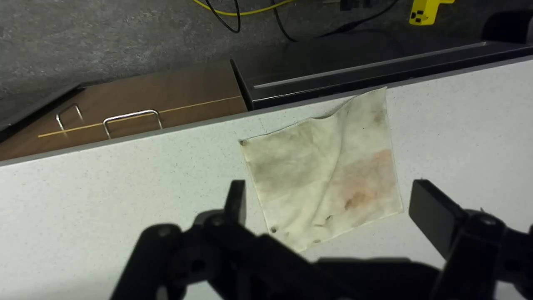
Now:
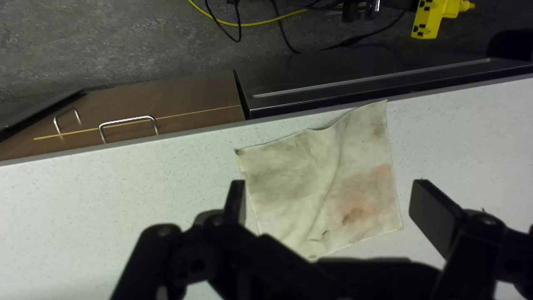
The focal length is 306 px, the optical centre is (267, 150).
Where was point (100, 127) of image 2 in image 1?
[105, 122]
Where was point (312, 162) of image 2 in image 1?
[314, 150]
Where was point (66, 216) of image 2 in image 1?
[77, 211]
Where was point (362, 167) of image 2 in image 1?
[363, 153]
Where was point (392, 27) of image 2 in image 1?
[388, 11]
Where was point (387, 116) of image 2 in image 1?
[387, 103]
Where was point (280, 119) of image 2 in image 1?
[283, 109]
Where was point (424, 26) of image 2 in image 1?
[421, 12]
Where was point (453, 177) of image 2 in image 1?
[451, 160]
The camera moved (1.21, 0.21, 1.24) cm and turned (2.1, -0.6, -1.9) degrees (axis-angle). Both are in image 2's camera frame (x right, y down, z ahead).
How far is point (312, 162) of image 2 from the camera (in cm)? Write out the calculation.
In image 1: (314, 150)
Lens distortion: small
Corrected for the turn = (314, 150) rotated by (-2.1, 0.6, 1.9) degrees = (317, 163)
Shift in x = 317 − 312 = 5 px, too small to triangulate
Depth ≈ 55.4 cm
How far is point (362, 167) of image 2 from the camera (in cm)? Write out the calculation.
In image 1: (363, 153)
Lens distortion: small
Corrected for the turn = (363, 153) rotated by (-2.1, 0.6, 1.9) degrees = (366, 168)
Shift in x = 366 − 362 = 4 px, too small to triangulate
Depth ≈ 56.8 cm
